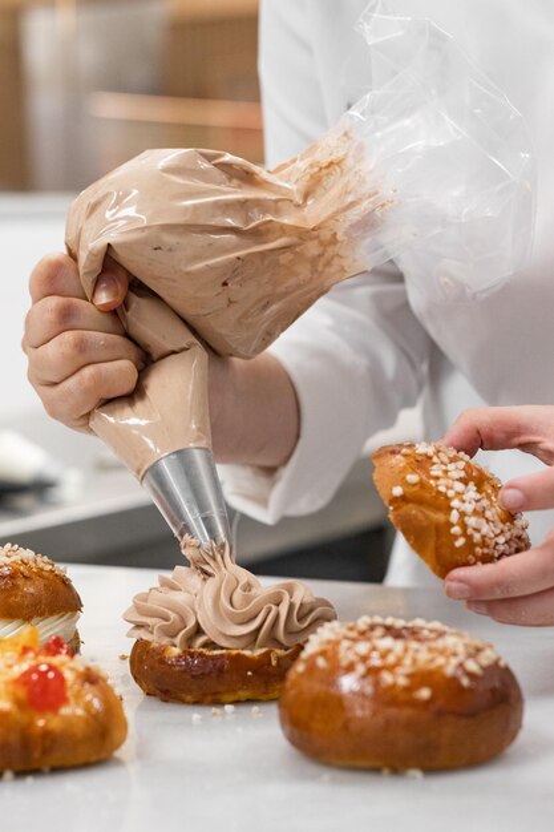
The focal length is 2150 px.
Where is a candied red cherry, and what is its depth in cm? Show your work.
Position in the image: (44, 687)
Endpoints: (28, 667), (60, 707)
Size in the image = √((60 − 28)² + (707 − 667)²) = 51 px
True size ≈ 1.9 cm
Depth = focal length × true size / size in the image = 2150 × 1.9 / 51 = 80.1 cm
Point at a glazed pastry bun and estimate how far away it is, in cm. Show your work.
Position in the image: (399, 697)
Endpoints: (284, 691), (521, 702)
Size in the image = √((521 − 284)² + (702 − 691)²) = 237 px
True size ≈ 8.8 cm
Depth = focal length × true size / size in the image = 2150 × 8.8 / 237 = 79.8 cm
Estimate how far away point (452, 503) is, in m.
0.899
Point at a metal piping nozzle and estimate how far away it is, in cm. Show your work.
Position in the image: (189, 495)
Endpoints: (168, 455), (217, 541)
Size in the image = √((217 − 168)² + (541 − 455)²) = 99 px
True size ≈ 4.3 cm
Depth = focal length × true size / size in the image = 2150 × 4.3 / 99 = 93.4 cm
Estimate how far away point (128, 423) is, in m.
0.952
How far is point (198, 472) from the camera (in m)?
0.935
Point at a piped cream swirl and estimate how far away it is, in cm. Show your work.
Position in the image: (223, 608)
Endpoints: (133, 602), (335, 616)
Size in the image = √((335 − 133)² + (616 − 602)²) = 202 px
True size ≈ 8.7 cm
Depth = focal length × true size / size in the image = 2150 × 8.7 / 202 = 92.6 cm
